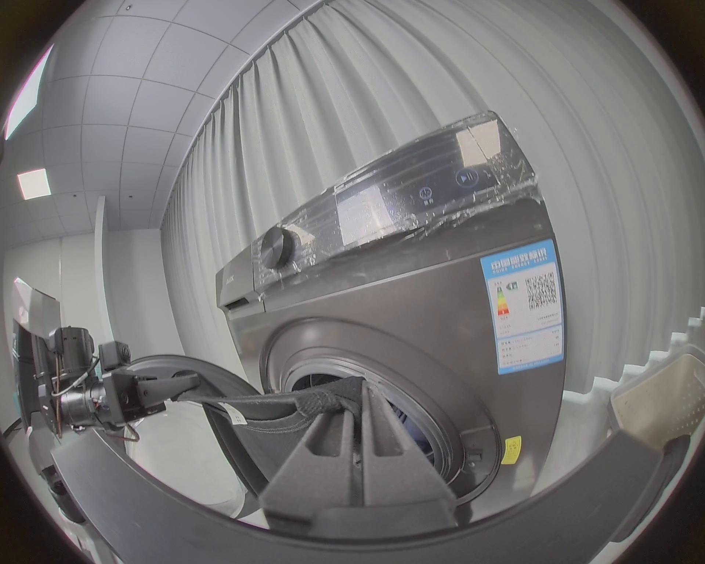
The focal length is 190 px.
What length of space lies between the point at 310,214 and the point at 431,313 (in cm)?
18.0

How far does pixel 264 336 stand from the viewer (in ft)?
1.076

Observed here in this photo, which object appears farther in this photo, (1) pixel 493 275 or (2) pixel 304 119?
(2) pixel 304 119

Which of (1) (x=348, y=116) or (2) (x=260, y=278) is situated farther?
(1) (x=348, y=116)

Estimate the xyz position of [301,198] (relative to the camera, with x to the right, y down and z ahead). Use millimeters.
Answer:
(-254, -407, 874)

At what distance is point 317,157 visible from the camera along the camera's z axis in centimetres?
83.7

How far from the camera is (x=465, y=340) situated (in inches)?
6.20

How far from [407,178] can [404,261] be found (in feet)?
0.258

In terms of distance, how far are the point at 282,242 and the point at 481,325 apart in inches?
9.44

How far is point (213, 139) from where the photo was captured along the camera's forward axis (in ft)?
4.548

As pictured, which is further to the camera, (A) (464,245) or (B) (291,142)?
(B) (291,142)

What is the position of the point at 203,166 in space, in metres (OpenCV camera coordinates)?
(-1.552, -1.190, 1.474)

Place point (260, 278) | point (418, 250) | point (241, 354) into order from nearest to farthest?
point (418, 250) < point (260, 278) < point (241, 354)

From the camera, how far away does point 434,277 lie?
0.164 meters

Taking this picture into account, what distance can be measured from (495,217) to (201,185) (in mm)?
2348

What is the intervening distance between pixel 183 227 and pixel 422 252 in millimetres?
2953

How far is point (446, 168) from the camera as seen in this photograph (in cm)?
14.0

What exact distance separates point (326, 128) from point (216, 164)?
1260 mm

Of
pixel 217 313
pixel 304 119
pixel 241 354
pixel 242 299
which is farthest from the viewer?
pixel 217 313

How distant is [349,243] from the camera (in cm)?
19.3

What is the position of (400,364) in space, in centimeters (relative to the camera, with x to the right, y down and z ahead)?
(5.4, 9.5, 20.3)

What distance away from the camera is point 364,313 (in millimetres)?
208

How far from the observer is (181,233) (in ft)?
6.500
